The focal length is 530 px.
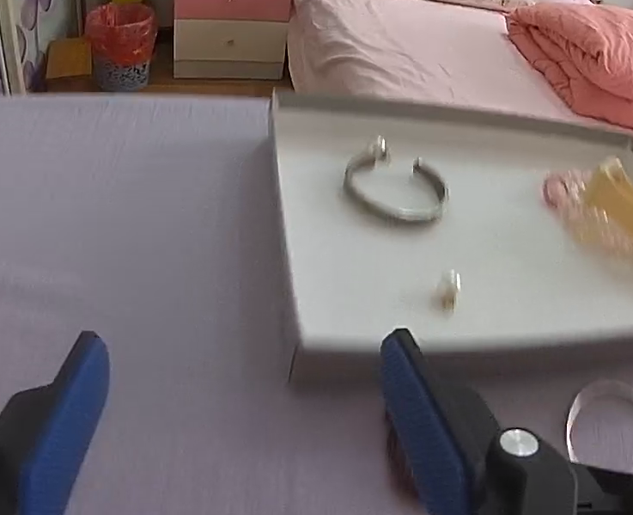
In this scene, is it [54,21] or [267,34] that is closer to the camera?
[54,21]

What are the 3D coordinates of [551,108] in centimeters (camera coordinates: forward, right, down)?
(121.9, 61.2, -36.2)

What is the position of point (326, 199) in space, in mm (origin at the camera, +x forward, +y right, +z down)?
(318, 6, -35)

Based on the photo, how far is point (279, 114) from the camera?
1.147 feet

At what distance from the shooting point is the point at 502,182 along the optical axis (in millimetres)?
362

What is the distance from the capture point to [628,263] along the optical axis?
0.323 meters

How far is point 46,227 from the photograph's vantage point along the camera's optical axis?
0.267 m

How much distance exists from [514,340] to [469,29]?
5.062ft

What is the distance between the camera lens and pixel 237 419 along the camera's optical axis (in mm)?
209

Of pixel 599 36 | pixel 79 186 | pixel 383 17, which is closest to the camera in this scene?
pixel 79 186

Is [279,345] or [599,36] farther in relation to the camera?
[599,36]

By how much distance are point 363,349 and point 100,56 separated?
1777mm

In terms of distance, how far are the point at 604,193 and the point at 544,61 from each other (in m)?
1.263

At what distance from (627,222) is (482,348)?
0.584ft

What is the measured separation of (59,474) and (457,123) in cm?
36.1

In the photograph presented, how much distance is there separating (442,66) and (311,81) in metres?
0.428

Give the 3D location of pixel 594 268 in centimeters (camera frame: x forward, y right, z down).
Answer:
(31.2, 18.3, 1.1)

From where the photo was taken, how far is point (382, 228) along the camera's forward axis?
0.307m

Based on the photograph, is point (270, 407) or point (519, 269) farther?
point (519, 269)

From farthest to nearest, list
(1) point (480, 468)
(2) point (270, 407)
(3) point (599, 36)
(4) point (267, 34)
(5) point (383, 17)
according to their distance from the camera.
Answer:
(4) point (267, 34) → (5) point (383, 17) → (3) point (599, 36) → (2) point (270, 407) → (1) point (480, 468)

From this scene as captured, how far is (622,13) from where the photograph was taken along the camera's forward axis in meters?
1.256

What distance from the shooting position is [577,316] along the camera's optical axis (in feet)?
0.917

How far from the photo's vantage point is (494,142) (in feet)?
1.264
